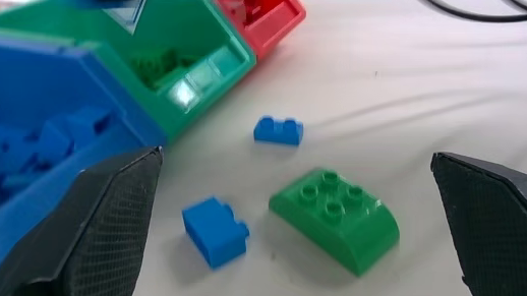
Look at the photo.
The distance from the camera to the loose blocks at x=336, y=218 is 0.181 meters.
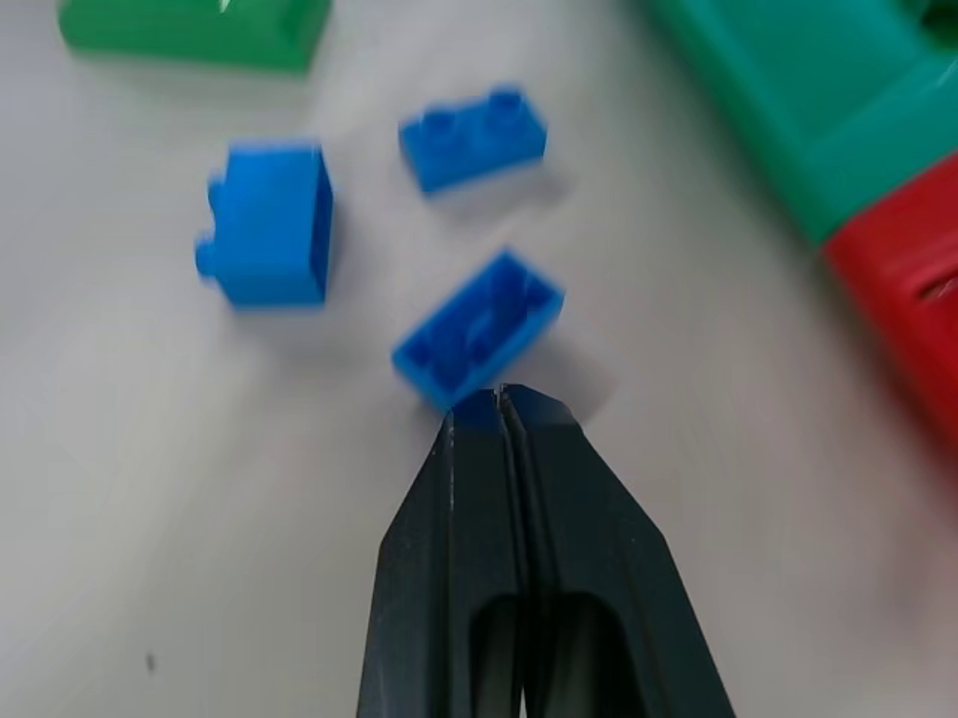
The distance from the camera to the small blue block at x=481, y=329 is 0.110 meters.
